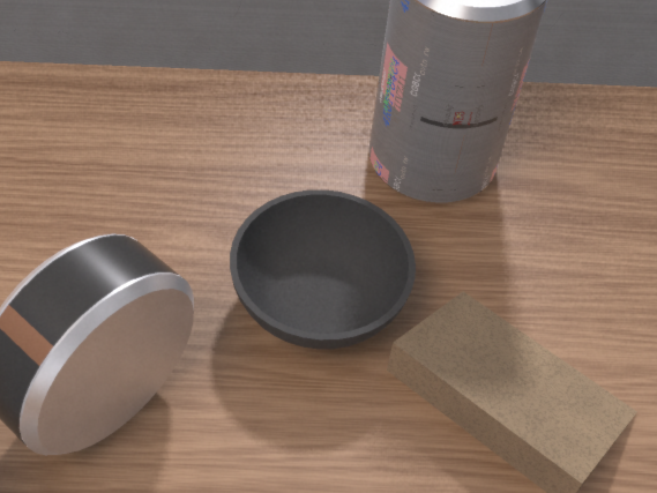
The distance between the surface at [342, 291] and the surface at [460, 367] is 67 mm.
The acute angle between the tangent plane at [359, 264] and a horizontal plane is 34°.
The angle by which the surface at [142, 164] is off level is 0°.
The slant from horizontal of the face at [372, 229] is 69°.
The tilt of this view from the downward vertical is 38°.
